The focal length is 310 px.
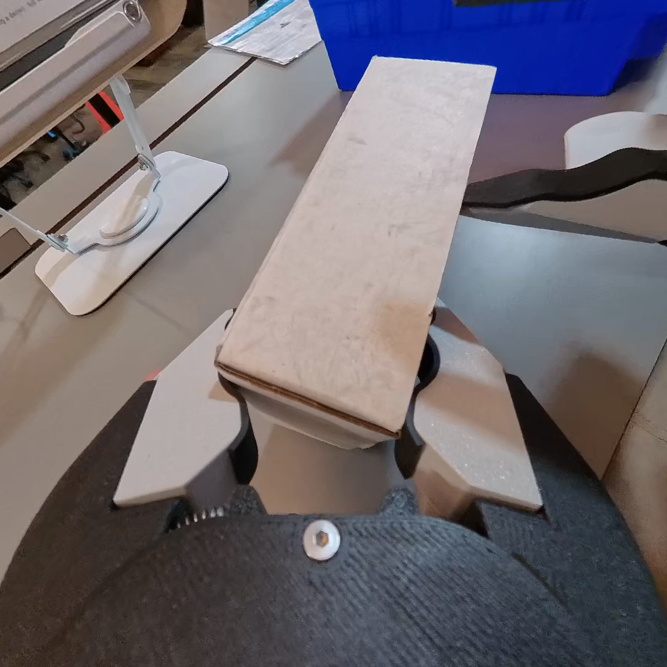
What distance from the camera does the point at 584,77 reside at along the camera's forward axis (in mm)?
242

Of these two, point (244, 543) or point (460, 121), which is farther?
point (460, 121)

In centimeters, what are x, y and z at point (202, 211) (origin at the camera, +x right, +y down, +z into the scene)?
(-14.2, -13.2, 32.7)

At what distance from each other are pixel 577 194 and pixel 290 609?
4.56 inches

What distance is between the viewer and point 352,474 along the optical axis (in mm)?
167

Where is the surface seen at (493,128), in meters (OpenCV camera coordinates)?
(0.136, -0.176, 0.264)

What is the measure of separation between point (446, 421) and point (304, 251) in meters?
0.062

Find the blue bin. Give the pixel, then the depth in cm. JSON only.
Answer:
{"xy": [515, 41], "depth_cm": 24.4}

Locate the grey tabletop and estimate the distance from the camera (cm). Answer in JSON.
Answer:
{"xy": [555, 322], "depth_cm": 17.6}

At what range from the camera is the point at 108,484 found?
6.1cm

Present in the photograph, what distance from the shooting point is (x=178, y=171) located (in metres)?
0.375

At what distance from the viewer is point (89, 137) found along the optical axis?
2.674 meters

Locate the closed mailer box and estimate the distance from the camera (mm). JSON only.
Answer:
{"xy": [361, 243], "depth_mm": 93}

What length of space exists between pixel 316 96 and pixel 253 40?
28.1 centimetres

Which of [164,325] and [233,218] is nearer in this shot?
[164,325]

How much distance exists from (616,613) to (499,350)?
144 millimetres

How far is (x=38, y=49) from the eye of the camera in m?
0.196

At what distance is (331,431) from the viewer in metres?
0.106

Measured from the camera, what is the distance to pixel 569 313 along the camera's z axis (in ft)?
0.578

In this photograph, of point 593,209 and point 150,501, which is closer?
point 150,501
